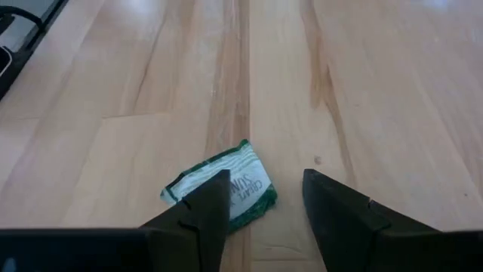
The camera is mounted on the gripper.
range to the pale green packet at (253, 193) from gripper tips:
13mm
